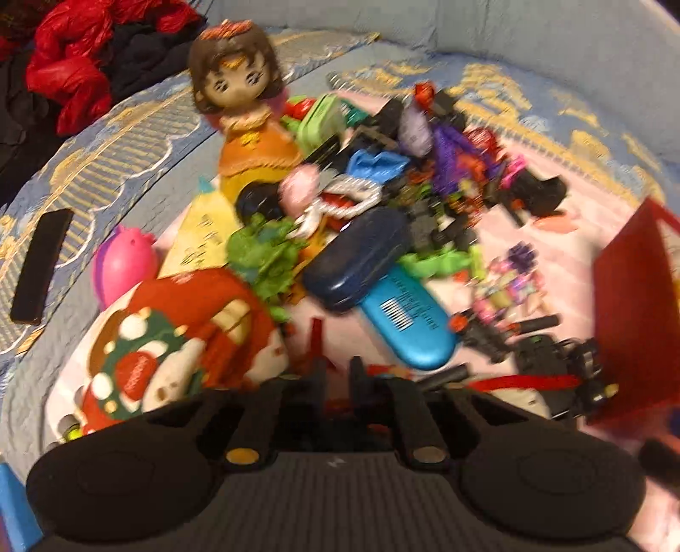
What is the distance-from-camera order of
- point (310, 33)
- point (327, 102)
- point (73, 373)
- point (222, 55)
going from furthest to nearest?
point (310, 33), point (327, 102), point (73, 373), point (222, 55)

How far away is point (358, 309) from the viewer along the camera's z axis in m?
0.23

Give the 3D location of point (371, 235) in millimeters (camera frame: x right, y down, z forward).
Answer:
(24, -36, 214)

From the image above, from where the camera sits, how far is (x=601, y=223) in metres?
0.29

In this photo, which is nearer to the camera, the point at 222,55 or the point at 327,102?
the point at 222,55

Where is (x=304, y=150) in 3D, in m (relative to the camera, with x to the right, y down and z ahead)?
(-0.031, -0.137, 0.293)

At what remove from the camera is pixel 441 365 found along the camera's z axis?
0.20 meters

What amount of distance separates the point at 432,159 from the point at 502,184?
9.8 centimetres

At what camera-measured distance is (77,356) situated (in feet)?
0.73

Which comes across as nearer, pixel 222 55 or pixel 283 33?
pixel 222 55

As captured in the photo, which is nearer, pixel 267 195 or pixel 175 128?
pixel 267 195

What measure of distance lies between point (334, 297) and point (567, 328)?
209 mm

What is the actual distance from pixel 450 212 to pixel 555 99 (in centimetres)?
50.6

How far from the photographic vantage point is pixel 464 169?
0.24 meters

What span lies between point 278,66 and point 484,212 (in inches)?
9.54

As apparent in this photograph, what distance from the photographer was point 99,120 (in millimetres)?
455

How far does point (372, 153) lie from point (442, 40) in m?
0.77

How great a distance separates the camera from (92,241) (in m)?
0.29

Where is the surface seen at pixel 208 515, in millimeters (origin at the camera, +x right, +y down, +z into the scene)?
(-23, 41, 42)

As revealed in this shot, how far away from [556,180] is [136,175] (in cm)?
49.9

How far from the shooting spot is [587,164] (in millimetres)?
358

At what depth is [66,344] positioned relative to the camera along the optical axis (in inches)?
9.53

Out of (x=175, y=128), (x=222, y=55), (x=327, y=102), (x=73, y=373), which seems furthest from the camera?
(x=175, y=128)
